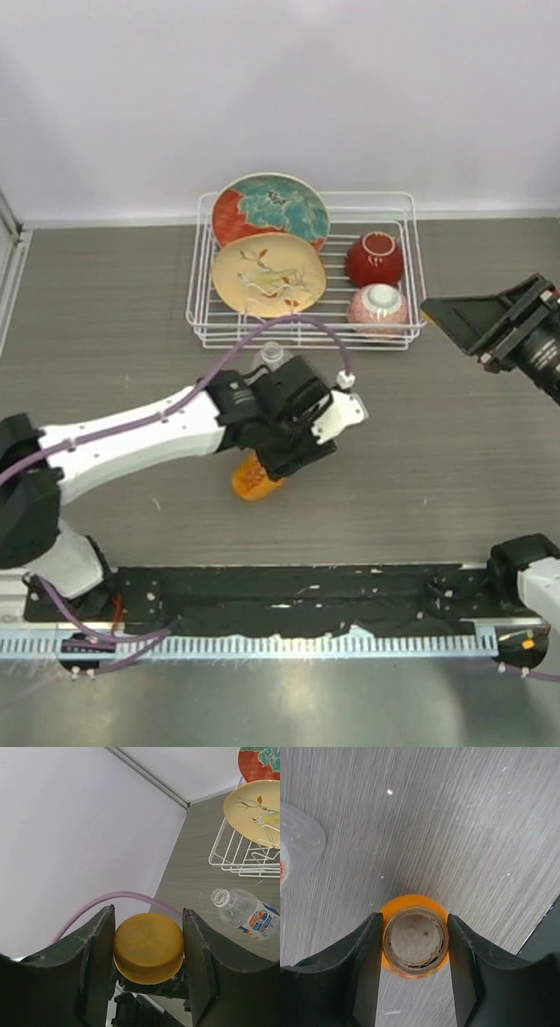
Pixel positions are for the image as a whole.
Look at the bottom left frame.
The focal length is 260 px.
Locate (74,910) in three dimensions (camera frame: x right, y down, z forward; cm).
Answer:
(-22.1, 8.0, 88.7)

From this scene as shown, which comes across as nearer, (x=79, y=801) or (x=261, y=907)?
(x=261, y=907)

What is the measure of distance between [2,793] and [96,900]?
17.10 inches

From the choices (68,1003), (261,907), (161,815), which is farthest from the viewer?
(161,815)

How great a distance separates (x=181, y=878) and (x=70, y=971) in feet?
2.631

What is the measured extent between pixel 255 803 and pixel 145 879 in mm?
574

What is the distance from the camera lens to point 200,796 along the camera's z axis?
984 mm

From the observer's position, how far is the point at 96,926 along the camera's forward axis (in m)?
0.112

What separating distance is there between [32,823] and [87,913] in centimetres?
34.3

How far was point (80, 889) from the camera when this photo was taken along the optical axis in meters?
0.892

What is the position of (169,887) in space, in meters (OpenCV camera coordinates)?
(0.105, 0.002, 0.889)

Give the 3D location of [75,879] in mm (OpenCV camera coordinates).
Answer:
(-218, -27, 881)

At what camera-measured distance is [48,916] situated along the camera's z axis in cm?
84.8

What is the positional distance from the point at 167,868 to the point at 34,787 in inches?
20.27

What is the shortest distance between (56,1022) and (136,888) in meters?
0.925

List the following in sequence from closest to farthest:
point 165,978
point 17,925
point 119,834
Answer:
point 165,978 → point 17,925 → point 119,834

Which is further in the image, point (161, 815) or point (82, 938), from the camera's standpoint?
point (161, 815)

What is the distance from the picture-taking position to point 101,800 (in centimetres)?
90.7

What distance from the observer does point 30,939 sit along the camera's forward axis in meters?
0.828

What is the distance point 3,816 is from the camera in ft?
2.529

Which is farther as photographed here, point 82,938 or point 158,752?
point 158,752

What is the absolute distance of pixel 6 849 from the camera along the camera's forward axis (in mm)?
780

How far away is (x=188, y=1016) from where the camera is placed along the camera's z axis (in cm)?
60.0
